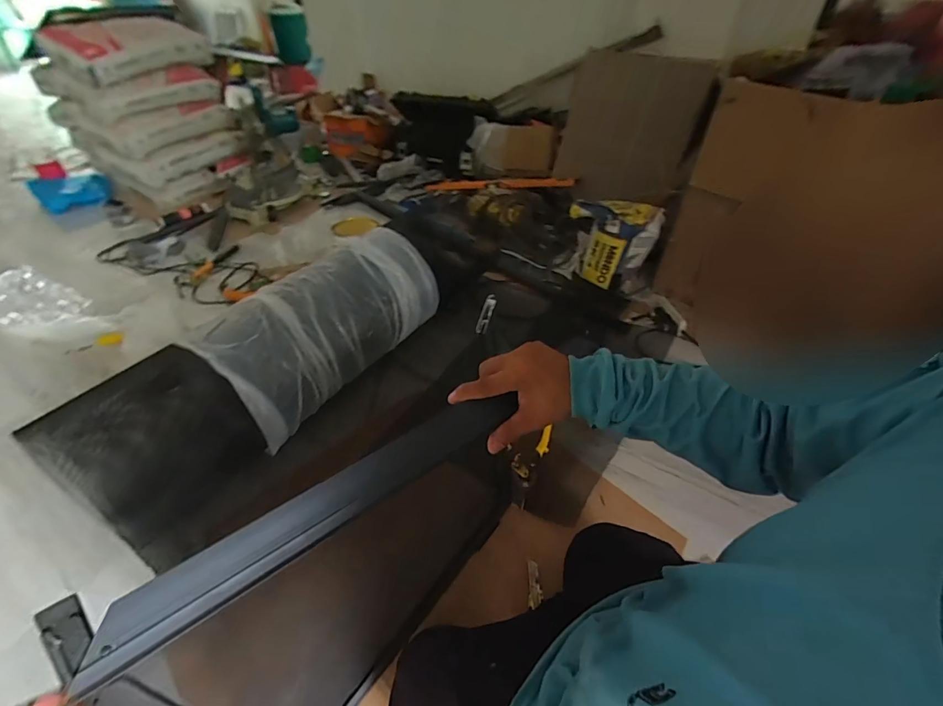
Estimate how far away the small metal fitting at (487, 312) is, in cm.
64.3
